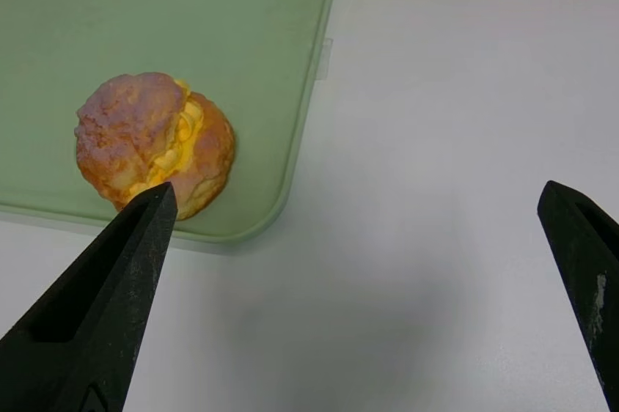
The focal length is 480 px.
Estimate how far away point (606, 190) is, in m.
0.230
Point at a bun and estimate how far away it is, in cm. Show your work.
Position in the image: (152, 131)
Edges: (74, 131), (233, 156)
Size in the image = √((233 - 74)² + (156 - 131)²) = 161 px
Physical size ≈ 7.6 cm
Distance from the camera = focal length · physical size / size in the image = 480 · 7.6 / 161 = 22.7 cm
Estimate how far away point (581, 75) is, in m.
0.253
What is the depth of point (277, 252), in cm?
24.7
